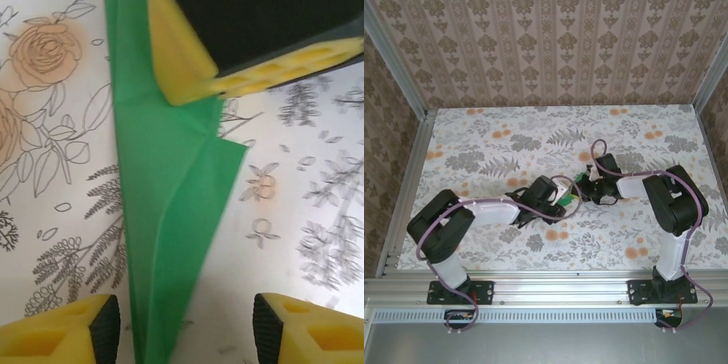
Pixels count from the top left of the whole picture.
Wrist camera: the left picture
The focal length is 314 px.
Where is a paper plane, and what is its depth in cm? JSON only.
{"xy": [170, 207], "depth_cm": 11.1}
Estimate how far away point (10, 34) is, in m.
0.12
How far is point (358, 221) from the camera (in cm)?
11.5
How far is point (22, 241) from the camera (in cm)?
10.8
